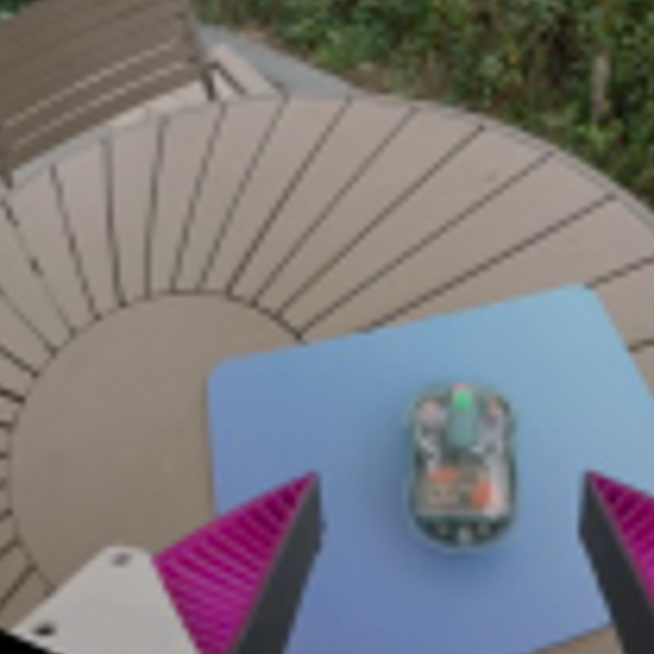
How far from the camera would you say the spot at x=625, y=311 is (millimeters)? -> 330 millimeters
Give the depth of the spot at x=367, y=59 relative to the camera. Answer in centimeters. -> 201 centimeters
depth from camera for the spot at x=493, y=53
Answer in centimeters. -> 157 centimeters
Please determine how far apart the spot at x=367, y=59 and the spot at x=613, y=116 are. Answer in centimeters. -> 105 centimeters
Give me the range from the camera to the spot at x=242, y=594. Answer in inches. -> 4 inches
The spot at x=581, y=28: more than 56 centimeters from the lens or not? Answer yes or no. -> yes
